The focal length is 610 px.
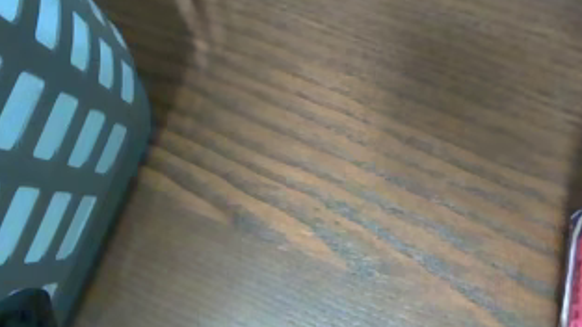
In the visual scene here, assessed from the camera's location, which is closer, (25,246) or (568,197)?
(25,246)

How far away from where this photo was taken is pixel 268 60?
0.303m

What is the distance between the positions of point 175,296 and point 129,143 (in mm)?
75

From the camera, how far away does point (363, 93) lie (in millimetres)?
291

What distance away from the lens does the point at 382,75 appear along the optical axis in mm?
290

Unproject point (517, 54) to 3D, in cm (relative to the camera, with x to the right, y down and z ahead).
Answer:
(10.9, -5.2, 27.8)

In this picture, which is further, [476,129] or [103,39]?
[476,129]

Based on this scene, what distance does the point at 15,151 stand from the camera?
0.192m

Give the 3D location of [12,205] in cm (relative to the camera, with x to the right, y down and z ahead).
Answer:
(-8.7, 1.3, 20.1)

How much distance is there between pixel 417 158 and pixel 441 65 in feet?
0.155

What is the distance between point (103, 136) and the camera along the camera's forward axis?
24.3 centimetres

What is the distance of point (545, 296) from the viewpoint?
260 millimetres

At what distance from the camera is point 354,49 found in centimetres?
29.5

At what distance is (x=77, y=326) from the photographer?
301 millimetres

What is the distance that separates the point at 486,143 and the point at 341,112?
7.0 cm

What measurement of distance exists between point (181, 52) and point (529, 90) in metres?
0.174

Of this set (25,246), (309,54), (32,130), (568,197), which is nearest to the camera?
(32,130)

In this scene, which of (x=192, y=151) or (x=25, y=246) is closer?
(x=25, y=246)

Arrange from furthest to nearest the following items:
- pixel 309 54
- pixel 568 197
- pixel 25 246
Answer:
pixel 309 54 > pixel 568 197 > pixel 25 246

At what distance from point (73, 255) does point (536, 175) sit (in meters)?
0.204

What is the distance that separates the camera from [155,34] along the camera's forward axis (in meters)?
0.318

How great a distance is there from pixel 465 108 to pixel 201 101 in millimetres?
130

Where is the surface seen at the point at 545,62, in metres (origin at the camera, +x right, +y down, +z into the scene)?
(0.122, -0.048, 0.275)
